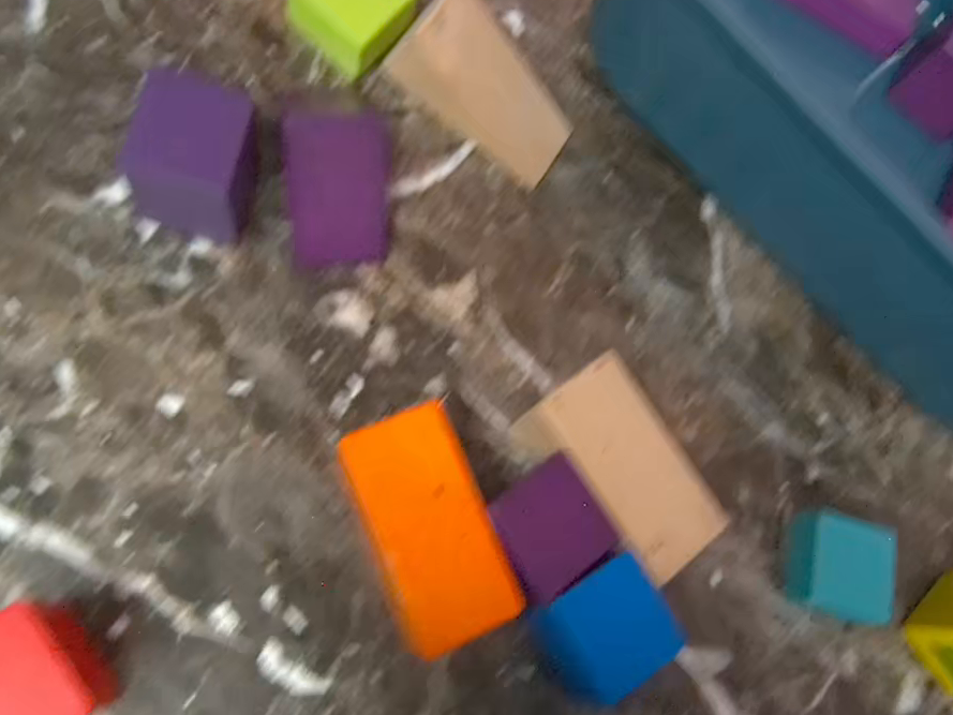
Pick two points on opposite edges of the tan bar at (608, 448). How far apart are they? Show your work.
True span ≈ 6.1 cm
Edge pixels: (554, 388), (701, 551)
Span in the image = √((701 − 554)² + (551 − 388)²) = 219 px
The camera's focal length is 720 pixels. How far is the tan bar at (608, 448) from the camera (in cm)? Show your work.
Depth = focal length × true span ÷ span in the image = 720 × 6.1 ÷ 219 = 20.1 cm
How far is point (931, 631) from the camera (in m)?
0.24
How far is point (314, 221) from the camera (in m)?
0.22
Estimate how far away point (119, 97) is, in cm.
22.2
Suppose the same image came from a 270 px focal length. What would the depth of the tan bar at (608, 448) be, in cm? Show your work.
Depth = focal length × true span ÷ span in the image = 270 × 6.1 ÷ 219 = 7.5 cm
